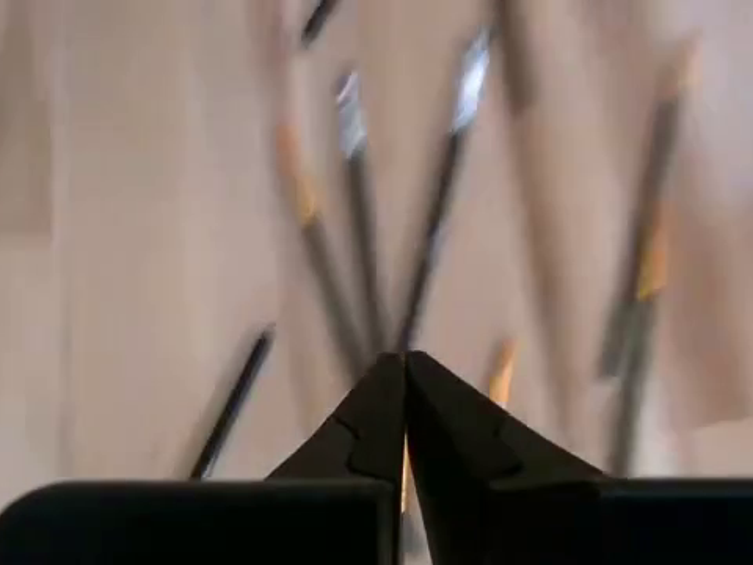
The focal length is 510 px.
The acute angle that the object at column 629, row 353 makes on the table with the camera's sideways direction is 75 degrees.
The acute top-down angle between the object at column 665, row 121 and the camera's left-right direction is 71 degrees.
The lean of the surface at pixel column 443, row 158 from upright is 90 degrees.
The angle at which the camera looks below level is 79 degrees.
